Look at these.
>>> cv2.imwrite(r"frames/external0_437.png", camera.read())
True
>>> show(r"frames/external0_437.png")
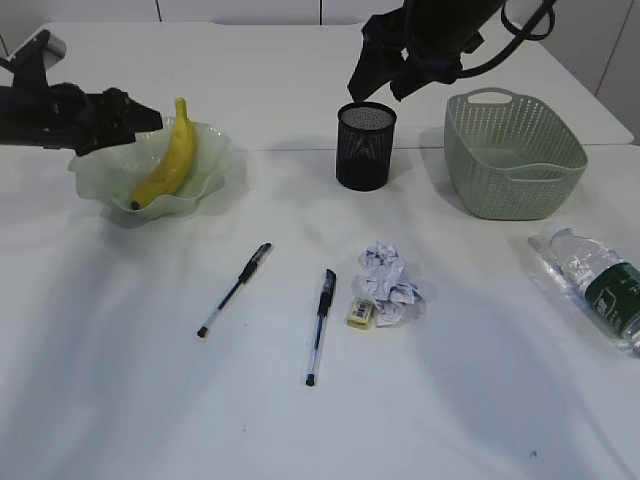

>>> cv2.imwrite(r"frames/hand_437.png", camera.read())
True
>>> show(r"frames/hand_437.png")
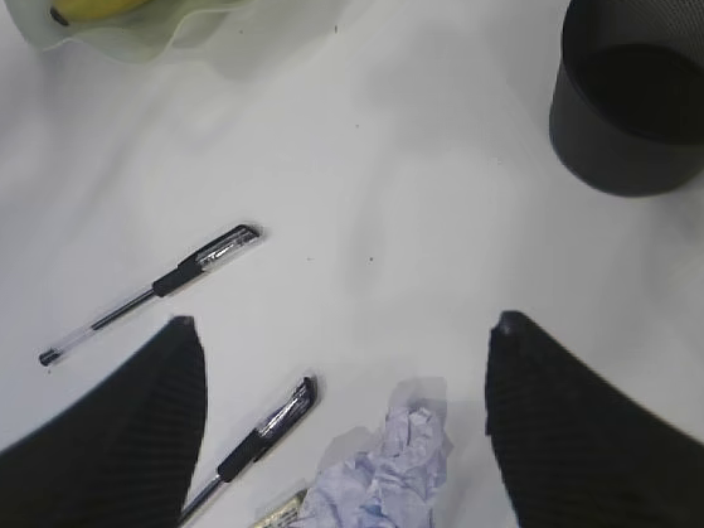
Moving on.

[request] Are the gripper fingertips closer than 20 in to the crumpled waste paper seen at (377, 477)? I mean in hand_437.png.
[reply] yep
